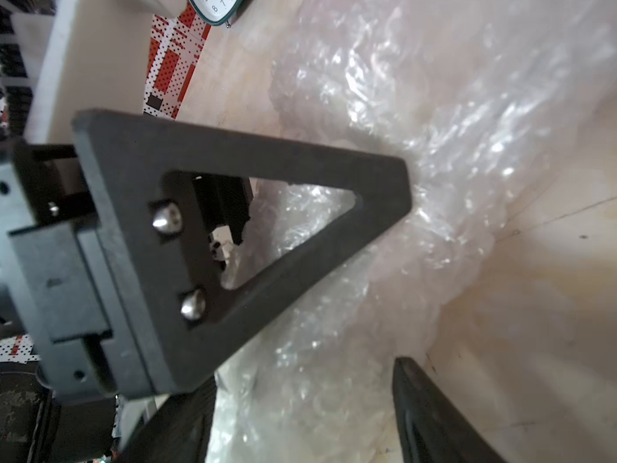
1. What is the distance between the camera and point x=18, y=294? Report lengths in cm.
I'd estimate 6.9 cm.
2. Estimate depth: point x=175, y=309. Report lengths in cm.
Close to 7.3 cm.
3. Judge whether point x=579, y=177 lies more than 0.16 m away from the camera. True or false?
False.
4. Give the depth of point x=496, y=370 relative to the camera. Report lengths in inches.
About 4.4 in.
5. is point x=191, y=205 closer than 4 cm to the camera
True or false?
False.
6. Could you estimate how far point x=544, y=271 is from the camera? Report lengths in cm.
I'd say 10.7 cm.
